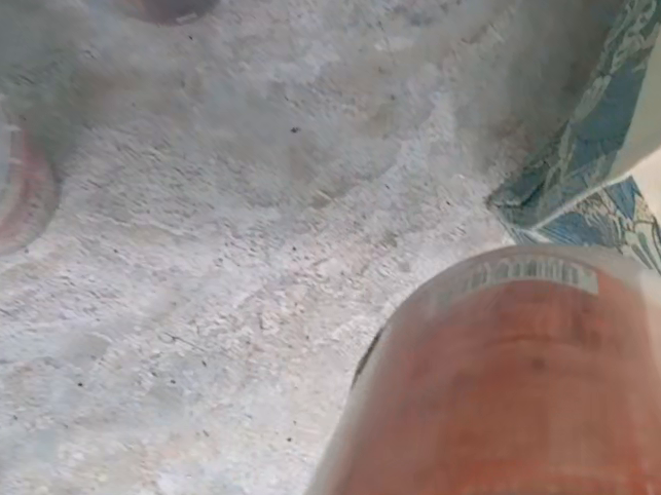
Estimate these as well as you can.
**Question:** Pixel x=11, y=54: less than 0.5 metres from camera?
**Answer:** Yes.

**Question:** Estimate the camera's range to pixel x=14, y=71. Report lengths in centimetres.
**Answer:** 33.7 centimetres.

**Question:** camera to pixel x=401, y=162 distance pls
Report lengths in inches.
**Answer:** Its depth is about 12.8 inches.

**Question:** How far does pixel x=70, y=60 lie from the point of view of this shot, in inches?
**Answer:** It's 13.3 inches away.

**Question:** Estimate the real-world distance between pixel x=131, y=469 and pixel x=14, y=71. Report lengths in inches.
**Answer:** Around 6.3 inches.

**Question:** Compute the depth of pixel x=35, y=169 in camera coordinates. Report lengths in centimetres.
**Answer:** Around 29.9 centimetres.

